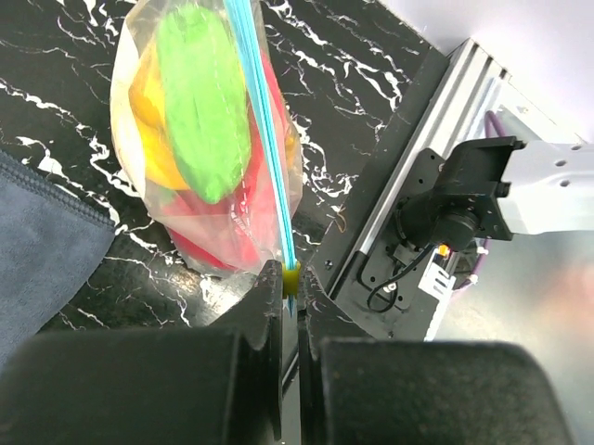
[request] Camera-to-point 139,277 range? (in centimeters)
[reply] 33.0 centimeters
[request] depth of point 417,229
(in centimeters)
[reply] 38.9 centimeters
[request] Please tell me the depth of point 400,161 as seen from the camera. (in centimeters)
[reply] 45.4 centimeters
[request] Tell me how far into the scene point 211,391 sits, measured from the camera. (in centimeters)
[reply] 3.2 centimeters
